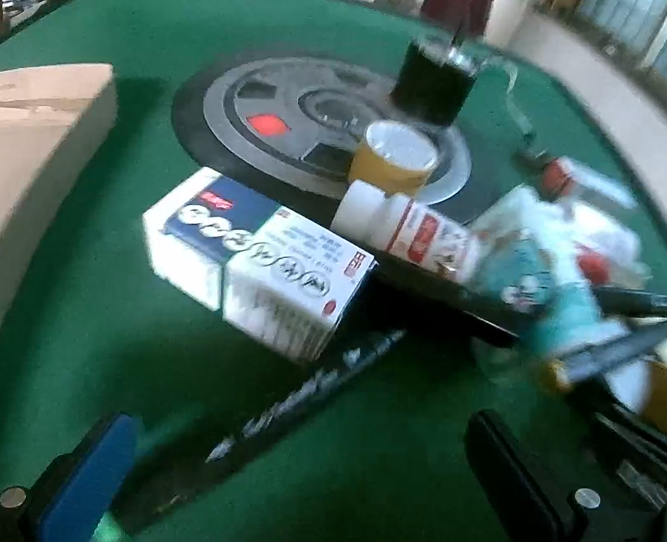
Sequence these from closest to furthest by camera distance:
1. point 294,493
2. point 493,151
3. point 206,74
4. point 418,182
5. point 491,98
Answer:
point 294,493 < point 418,182 < point 206,74 < point 493,151 < point 491,98

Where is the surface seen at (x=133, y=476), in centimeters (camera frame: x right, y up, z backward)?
(-6.4, -6.6, -10.1)

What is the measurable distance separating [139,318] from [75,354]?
29 millimetres

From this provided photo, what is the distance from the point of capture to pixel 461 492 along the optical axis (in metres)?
0.127

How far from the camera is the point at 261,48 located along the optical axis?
12.08 inches

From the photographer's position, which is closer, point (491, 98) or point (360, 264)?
point (360, 264)

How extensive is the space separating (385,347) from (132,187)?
0.464 feet

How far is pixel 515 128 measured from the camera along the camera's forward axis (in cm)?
34.9

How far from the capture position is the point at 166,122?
210 millimetres

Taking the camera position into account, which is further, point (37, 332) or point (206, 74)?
point (206, 74)

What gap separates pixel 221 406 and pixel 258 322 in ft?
0.107

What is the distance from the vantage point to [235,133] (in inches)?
8.47

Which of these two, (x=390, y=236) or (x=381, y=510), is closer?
(x=381, y=510)

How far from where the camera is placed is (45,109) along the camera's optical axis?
0.172 m

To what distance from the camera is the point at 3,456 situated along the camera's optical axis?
0.086 m

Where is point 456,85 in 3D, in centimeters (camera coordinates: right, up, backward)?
(9.3, 13.9, -25.7)

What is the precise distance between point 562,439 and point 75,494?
194 millimetres

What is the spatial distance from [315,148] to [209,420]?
0.538ft

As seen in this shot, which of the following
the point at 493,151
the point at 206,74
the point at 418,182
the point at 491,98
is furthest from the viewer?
the point at 491,98

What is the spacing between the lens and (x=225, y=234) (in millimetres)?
127

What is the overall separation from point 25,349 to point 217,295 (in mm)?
80

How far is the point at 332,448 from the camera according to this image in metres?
0.126

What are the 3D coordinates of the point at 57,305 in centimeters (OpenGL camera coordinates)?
(-10.9, -1.2, -12.6)
